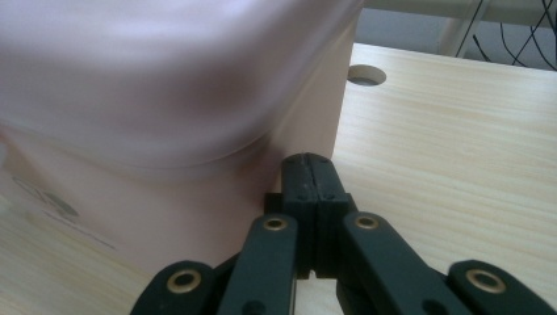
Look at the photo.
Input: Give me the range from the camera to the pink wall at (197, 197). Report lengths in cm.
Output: 8 centimetres
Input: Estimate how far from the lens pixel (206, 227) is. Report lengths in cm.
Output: 10 centimetres
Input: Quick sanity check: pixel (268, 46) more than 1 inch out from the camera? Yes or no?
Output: yes
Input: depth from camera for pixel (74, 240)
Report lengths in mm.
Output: 195 millimetres
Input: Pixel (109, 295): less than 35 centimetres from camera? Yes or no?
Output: yes
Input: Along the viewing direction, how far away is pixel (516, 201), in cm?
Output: 20 centimetres
